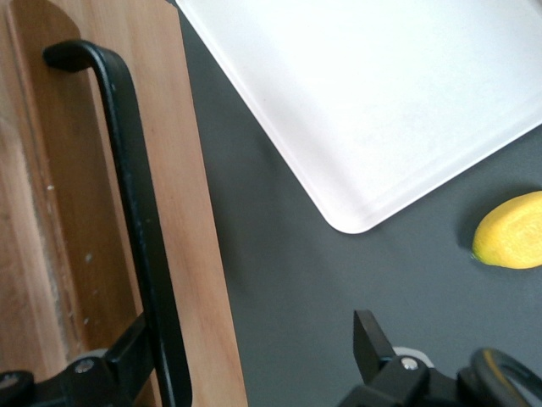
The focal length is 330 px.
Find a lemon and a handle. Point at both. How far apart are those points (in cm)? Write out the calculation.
Lemon: at (509, 233), depth ≈ 27.3 cm
Handle: at (76, 55), depth ≈ 12.4 cm
Difference across the image ≈ 28.7 cm
Depth difference = 27.3 - 12.4 = 14.9 cm
Total distance = sqrt(difference across the image^2 + depth difference^2) = sqrt(28.7^2 + 14.9^2) = 32.3 cm
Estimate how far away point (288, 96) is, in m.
0.363
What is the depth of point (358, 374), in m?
0.385
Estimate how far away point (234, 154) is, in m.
0.400
